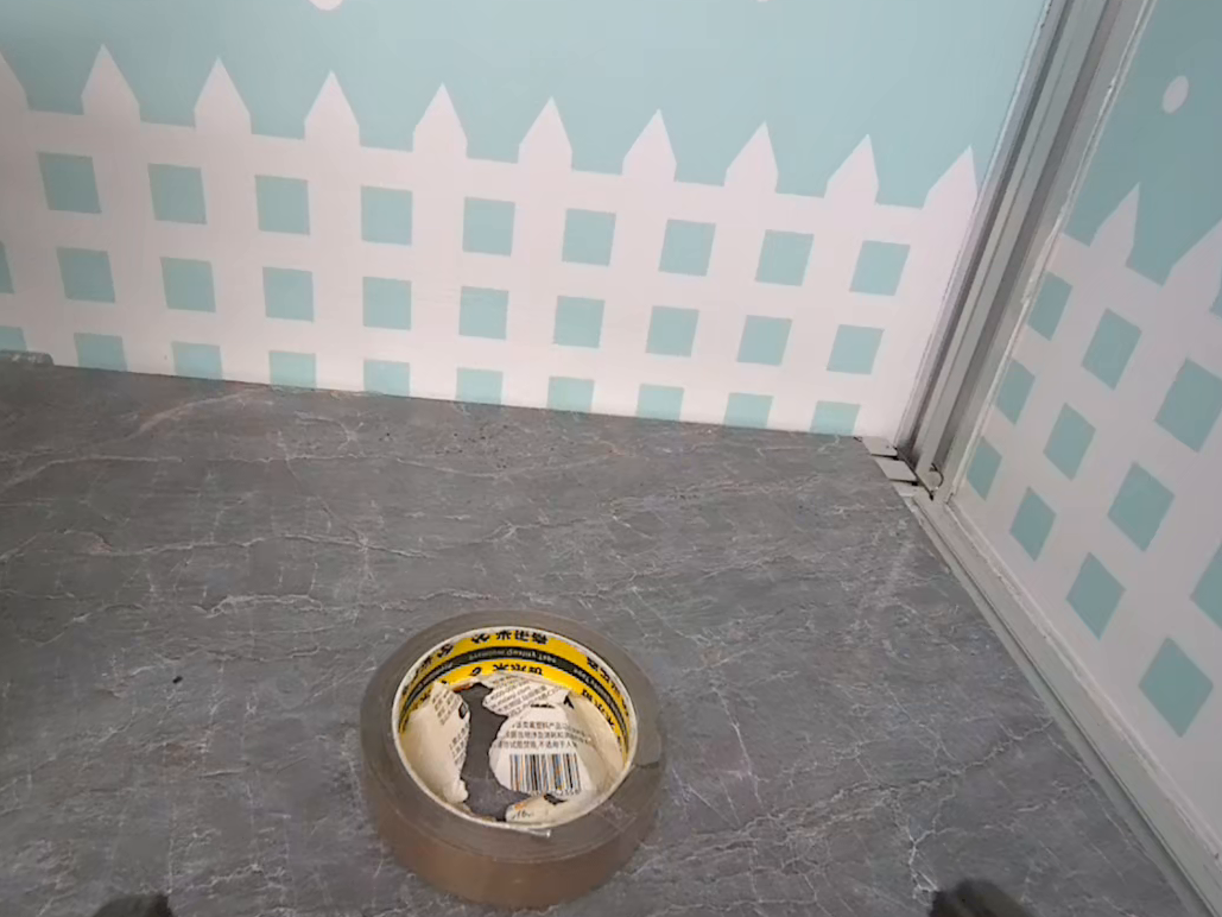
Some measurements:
- How much is the width of the tape roll?
A. 203 millimetres B. 440 millimetres C. 93 millimetres D. 955 millimetres
- C
- Please tell me the depth of the tape roll as seen from the camera.
A. 123 millimetres B. 224 millimetres
- B
